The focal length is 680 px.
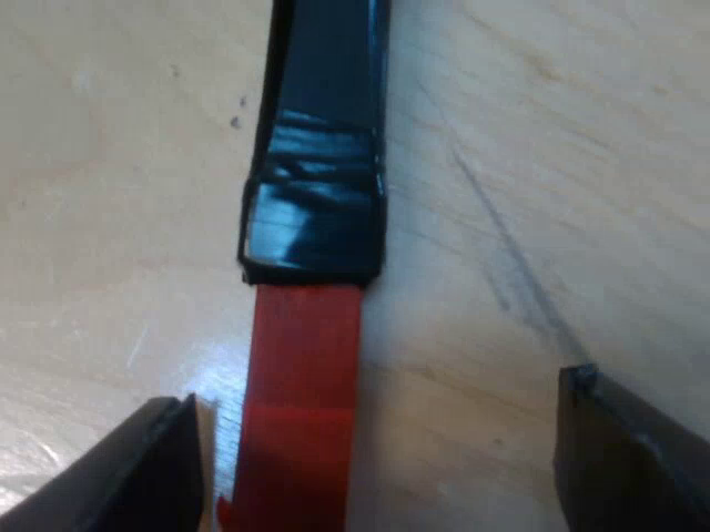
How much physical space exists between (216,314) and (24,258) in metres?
0.04

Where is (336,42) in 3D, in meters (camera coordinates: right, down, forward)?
(-0.005, -0.043, 0.123)

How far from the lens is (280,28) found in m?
0.12

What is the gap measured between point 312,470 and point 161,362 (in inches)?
1.60

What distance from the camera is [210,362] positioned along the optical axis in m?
0.14

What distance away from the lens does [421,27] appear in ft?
0.52

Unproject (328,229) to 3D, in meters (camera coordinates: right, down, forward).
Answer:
(-0.006, -0.009, 0.120)

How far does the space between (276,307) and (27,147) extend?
0.07 meters

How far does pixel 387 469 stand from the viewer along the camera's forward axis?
14.1cm

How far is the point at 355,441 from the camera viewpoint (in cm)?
14.0

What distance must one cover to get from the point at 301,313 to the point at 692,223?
0.314 feet

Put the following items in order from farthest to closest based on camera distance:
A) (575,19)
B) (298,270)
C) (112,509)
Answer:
1. (575,19)
2. (298,270)
3. (112,509)

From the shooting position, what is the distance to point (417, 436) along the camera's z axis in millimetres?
143

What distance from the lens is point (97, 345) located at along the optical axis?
0.453 feet

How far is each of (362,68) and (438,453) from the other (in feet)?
0.26

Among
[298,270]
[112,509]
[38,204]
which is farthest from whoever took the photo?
[38,204]

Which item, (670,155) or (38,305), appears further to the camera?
(670,155)

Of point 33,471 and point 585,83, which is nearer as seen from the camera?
point 33,471

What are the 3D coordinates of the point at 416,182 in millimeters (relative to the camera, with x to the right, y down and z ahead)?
(12, -22, 152)

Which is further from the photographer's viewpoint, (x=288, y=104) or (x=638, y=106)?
(x=638, y=106)

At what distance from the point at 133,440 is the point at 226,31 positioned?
0.10m

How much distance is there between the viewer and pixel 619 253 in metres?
0.15

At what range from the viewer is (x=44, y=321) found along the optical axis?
0.452ft
